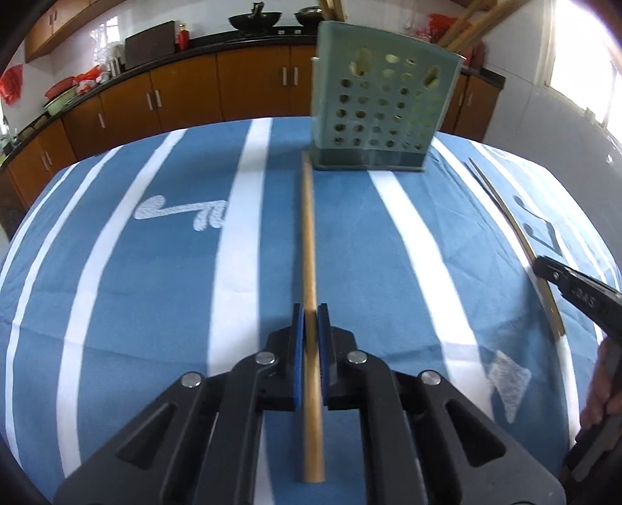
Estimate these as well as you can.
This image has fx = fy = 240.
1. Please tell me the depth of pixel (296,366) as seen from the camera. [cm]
7.6
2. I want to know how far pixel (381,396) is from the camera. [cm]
5.8
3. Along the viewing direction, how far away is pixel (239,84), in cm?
98.1
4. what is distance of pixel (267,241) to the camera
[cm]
16.4
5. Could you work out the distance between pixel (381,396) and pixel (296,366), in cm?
3.1
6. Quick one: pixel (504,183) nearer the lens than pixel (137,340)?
no
